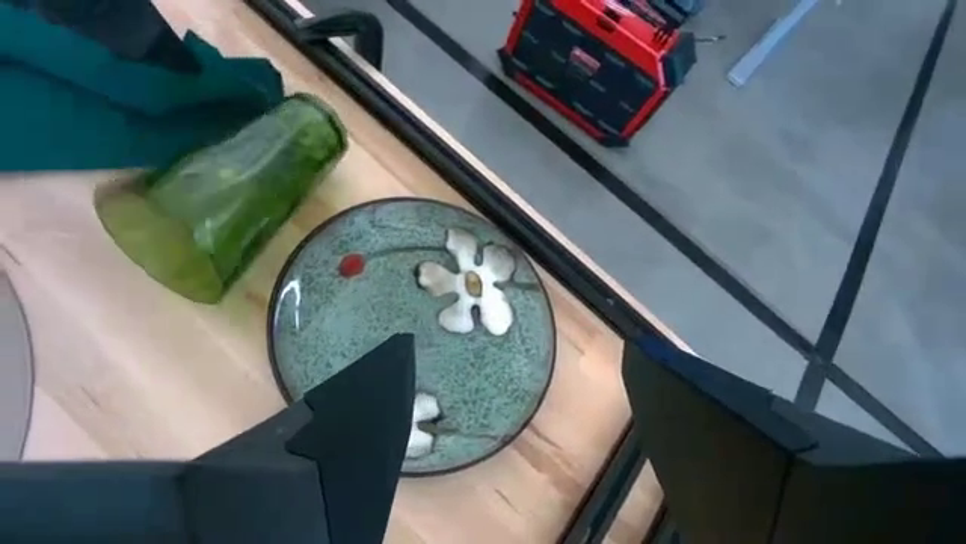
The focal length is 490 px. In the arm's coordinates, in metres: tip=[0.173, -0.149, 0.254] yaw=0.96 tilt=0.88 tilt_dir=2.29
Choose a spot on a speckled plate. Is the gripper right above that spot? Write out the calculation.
Speckled plate: at (350, 299)
Going straight down, the gripper lands at: (386, 475)
Gap right in the image ≈ -0.040 m
Gap up in the image ≈ 0.121 m
Image right, in the arm's axes = (cos(yaw), sin(yaw)) = (cos(0.96), sin(0.96)) = (0.574, 0.819)
Image up, in the arm's axes = (-sin(yaw), cos(yaw)) = (-0.819, 0.574)
Move = gap right * image right + gap up * image up = -0.040 * (0.574, 0.819) + 0.121 * (-0.819, 0.574) = (-0.122, 0.037) m
Target = tip + move = (0.173, -0.149) + (-0.122, 0.037) = (0.051, -0.112) m
Length of the move = sqrt((-0.122)^2 + 0.037^2) = 0.127 m
Lined up (within 0.02 m)? 0.127 >= 0.02, so no
